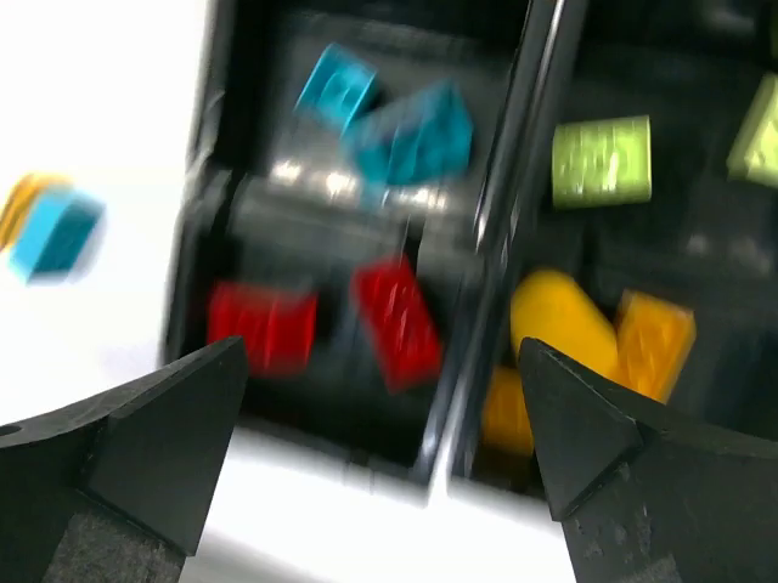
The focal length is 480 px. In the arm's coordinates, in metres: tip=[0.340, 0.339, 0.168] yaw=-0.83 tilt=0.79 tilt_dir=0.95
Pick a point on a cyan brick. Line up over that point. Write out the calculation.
Cyan brick: pixel (63, 219)
Going straight down, the gripper lands at: (437, 297)
Gap right in the picture ≈ -0.234 m
Gap up in the picture ≈ 0.048 m
Picture right, in the arm's axes = (cos(yaw), sin(yaw)) = (cos(-0.83), sin(-0.83)) = (0.675, -0.738)
Picture up, in the arm's axes = (-sin(yaw), cos(yaw)) = (0.738, 0.675)
Move = gap right × picture right + gap up × picture up = -0.234 × (0.675, -0.738) + 0.048 × (0.738, 0.675) = (-0.123, 0.205) m
Target = tip + move = (0.340, 0.339) + (-0.123, 0.205) = (0.217, 0.544) m
Distance to move = √((-0.123)² + 0.205²) = 0.239 m
Lined up already (within 0.02 m)? 0.239 ≥ 0.02, so no
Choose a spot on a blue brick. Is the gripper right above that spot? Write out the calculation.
Blue brick: pixel (415, 140)
Going straight down, the gripper lands at: (437, 297)
Gap right in the picture ≈ -0.007 m
Gap up in the picture ≈ 0.084 m
Picture right, in the arm's axes = (cos(yaw), sin(yaw)) = (cos(-0.83), sin(-0.83)) = (0.675, -0.738)
Picture up, in the arm's axes = (-sin(yaw), cos(yaw)) = (0.738, 0.675)
Move = gap right × picture right + gap up × picture up = -0.007 × (0.675, -0.738) + 0.084 × (0.738, 0.675) = (0.057, 0.062) m
Target = tip + move = (0.340, 0.339) + (0.057, 0.062) = (0.397, 0.401) m
Distance to move = √(0.057² + 0.062²) = 0.084 m
Lined up (within 0.02 m)? 0.084 ≥ 0.02, so no
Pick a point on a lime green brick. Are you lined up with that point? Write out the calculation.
Lime green brick: pixel (601, 158)
Going straight down, the gripper lands at: (437, 297)
Gap right in the picture ≈ 0.085 m
Gap up in the picture ≈ 0.075 m
Picture right, in the arm's axes = (cos(yaw), sin(yaw)) = (cos(-0.83), sin(-0.83)) = (0.675, -0.738)
Picture up, in the arm's axes = (-sin(yaw), cos(yaw)) = (0.738, 0.675)
Move = gap right × picture right + gap up × picture up = 0.085 × (0.675, -0.738) + 0.075 × (0.738, 0.675) = (0.113, -0.012) m
Target = tip + move = (0.340, 0.339) + (0.113, -0.012) = (0.453, 0.327) m
Distance to move = √(0.113² + (-0.012)²) = 0.114 m
Lined up (within 0.02 m)? 0.114 ≥ 0.02, so no
